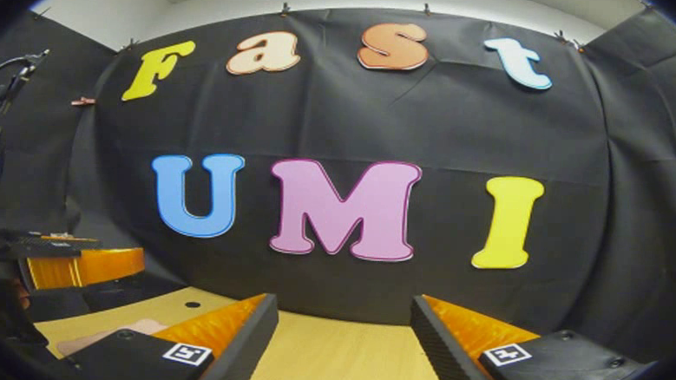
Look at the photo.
the surface at column 143, row 206 z distance from camera (centimetres) = 64.3
dist the surface at column 333, row 95 to the surface at column 143, row 206 (centimetres) = 67.4
spatial distance the surface at column 555, row 205 to the surface at column 560, row 210 (centimetres) = 2.8
depth reading for the surface at column 456, row 244 (centimetres) = 59.8
